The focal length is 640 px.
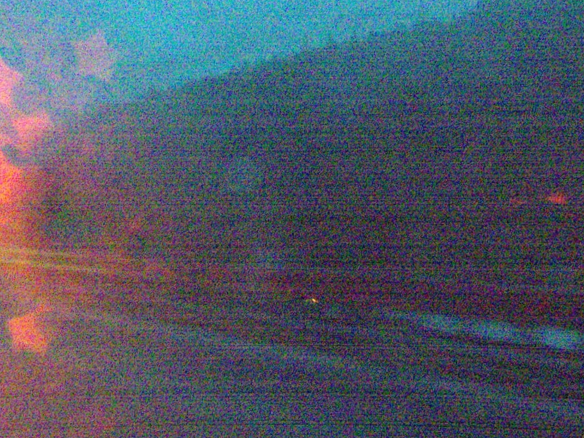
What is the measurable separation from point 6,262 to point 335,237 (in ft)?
56.6

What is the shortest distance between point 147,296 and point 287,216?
686 cm

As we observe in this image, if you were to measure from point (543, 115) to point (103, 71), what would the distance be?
56629 millimetres

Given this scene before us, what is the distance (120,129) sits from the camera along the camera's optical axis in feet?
9.97

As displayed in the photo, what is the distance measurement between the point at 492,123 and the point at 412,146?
7.24 meters

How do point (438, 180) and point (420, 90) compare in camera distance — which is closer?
point (438, 180)

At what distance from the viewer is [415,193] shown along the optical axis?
2122 inches

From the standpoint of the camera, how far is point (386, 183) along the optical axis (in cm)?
6179

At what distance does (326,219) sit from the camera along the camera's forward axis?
26.3 meters

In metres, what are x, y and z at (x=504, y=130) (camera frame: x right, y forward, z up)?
(19.34, 57.92, 7.87)

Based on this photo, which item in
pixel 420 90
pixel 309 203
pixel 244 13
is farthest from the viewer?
pixel 420 90

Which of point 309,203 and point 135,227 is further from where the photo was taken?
point 135,227

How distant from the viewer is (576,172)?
5294 cm

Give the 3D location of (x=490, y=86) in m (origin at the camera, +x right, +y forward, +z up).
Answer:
(17.77, 56.84, 11.48)

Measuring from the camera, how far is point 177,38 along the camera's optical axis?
7.19 ft

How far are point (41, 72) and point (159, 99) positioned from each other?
3.11ft

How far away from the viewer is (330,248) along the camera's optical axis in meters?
26.6

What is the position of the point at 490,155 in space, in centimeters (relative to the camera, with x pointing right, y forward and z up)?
(1740, 5586, 542)

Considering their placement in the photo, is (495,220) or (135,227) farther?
(135,227)

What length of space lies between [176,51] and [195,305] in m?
20.9

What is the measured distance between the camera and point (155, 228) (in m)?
36.6

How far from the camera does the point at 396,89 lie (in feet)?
192

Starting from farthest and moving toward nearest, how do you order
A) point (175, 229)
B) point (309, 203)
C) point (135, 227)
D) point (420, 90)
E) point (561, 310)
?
1. point (420, 90)
2. point (135, 227)
3. point (175, 229)
4. point (309, 203)
5. point (561, 310)
